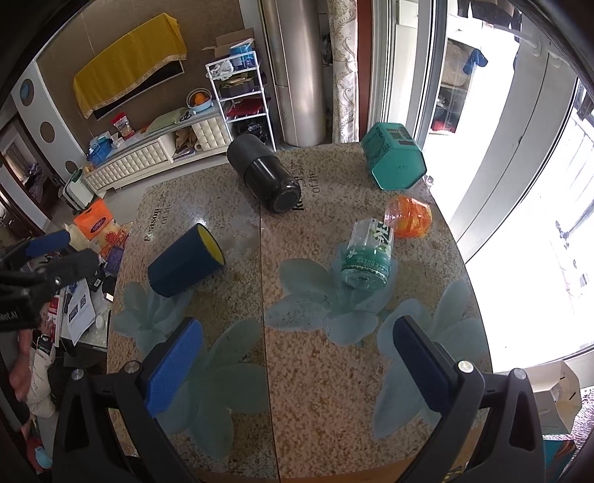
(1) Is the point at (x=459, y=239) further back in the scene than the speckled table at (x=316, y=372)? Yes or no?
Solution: yes
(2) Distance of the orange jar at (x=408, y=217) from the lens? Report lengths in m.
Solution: About 0.289 metres from the camera.
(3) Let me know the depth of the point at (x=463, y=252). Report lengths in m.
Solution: About 0.682 metres.
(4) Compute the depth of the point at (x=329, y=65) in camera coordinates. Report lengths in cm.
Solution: About 113.9 centimetres from the camera.
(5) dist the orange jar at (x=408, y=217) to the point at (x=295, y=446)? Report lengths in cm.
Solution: Around 34.2 centimetres.
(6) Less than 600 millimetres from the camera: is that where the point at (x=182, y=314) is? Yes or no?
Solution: yes
